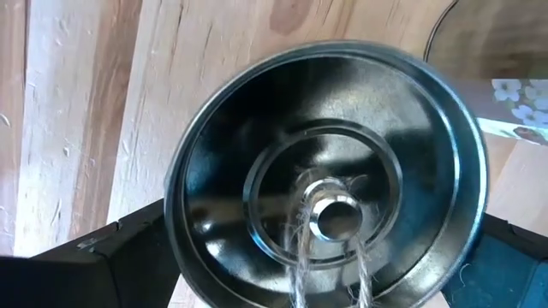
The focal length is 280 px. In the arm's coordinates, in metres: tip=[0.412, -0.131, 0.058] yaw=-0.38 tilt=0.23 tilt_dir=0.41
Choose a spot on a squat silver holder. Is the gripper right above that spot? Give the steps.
Squat silver holder: pixel (330, 171)
Where the gripper would land: (301, 204)
Error right in the picture ≈ 0.001 m
Error up in the picture ≈ 0.020 m
Picture right, in the arm's axes = (cos(yaw), sin(yaw)) = (cos(-0.38), sin(-0.38)) = (0.929, -0.371)
Picture up, in the arm's axes = (-sin(yaw), cos(yaw)) = (0.371, 0.929)
Move = error right · picture right + error up · picture up = 0.001 · (0.929, -0.371) + 0.020 · (0.371, 0.929) = (0.008, 0.018) m
Goal = tip + move = (0.412, -0.131) + (0.008, 0.018) = (0.420, -0.113) m
Length of the move = √(0.008² + 0.018²) = 0.01970 m
Lined up (within 0.02 m)? 0.01970 < 0.02, so yes
